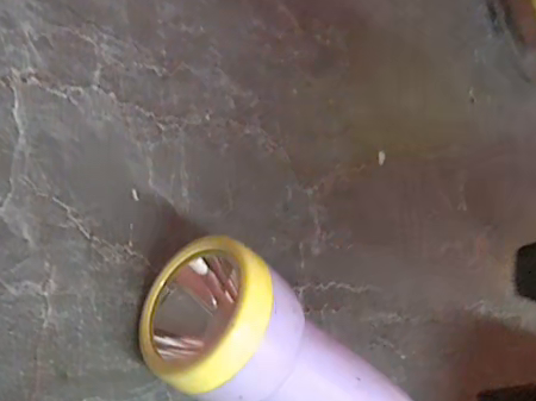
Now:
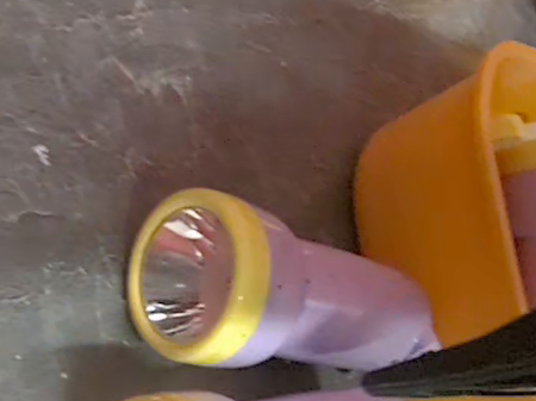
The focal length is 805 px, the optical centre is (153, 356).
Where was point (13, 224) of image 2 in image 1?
out of view
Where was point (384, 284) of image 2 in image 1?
out of view
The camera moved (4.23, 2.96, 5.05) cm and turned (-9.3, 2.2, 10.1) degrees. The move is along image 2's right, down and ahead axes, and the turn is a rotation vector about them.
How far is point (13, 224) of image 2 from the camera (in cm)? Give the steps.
Match in image 1: out of view, so can't triangulate
Depth ≈ 21.5 cm
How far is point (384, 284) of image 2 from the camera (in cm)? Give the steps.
Match in image 1: out of view, so can't triangulate
Depth ≈ 26.9 cm
